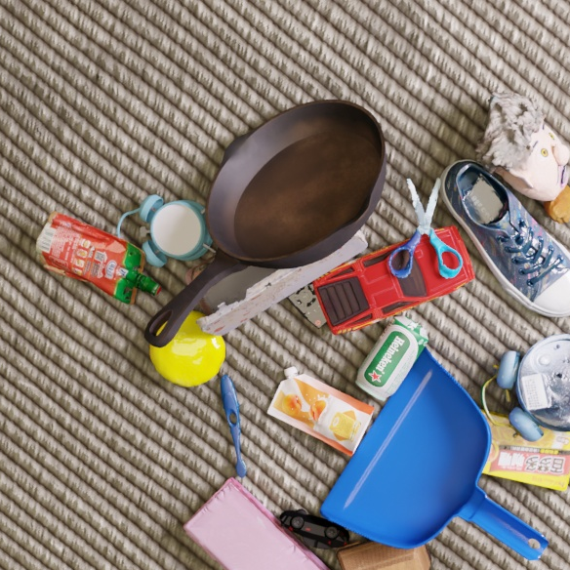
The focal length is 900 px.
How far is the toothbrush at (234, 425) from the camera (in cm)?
112.7
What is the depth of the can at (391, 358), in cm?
109.3
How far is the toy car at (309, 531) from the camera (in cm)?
112.3
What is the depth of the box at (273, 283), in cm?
106.3
